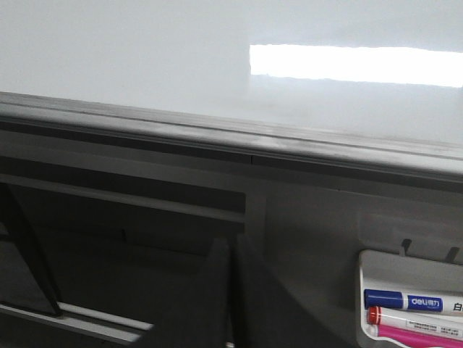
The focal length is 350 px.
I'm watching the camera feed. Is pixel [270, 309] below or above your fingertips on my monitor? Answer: below
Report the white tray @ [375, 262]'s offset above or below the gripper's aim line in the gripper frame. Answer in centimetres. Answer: 13.4 cm down
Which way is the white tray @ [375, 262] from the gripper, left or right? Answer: right
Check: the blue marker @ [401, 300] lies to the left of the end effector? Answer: no
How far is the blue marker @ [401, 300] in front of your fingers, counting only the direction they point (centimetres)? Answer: approx. 15.3 cm
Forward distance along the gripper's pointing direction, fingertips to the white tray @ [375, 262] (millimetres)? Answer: approx. 187 mm
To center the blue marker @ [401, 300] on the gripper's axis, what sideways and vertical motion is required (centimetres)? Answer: 14.9 cm right, 15.0 cm down
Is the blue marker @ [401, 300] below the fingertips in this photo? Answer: yes
